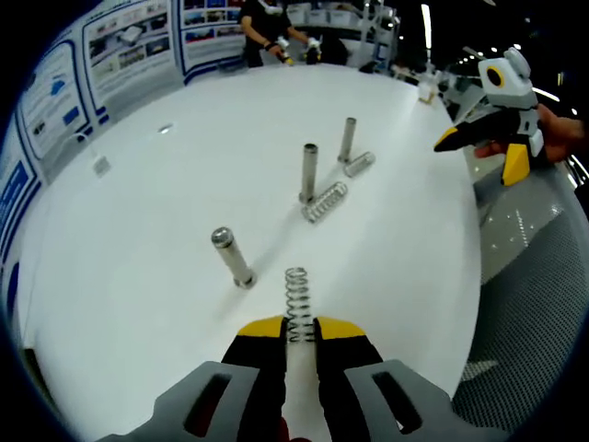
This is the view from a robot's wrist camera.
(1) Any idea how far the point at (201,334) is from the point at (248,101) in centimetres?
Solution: That's roughly 47.6 centimeters.
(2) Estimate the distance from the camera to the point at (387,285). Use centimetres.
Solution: 13.6 centimeters, roughly.
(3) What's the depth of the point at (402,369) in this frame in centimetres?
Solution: It's roughly 4.8 centimeters from the lens.
